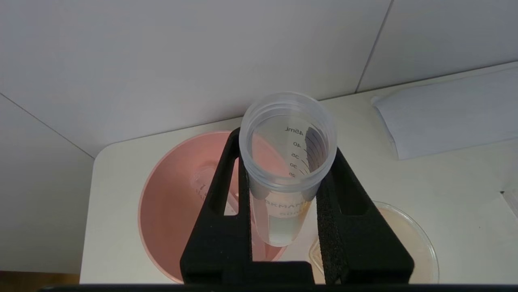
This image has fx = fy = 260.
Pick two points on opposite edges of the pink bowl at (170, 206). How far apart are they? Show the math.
Actual size ≈ 12.3 cm
Edges: (154, 263), (194, 137)
Size in pixels = sqrt((194 - 154)^2 + (263 - 137)^2) = 132 px
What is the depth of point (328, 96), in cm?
37.9
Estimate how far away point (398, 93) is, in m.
0.37
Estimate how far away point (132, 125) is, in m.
0.34
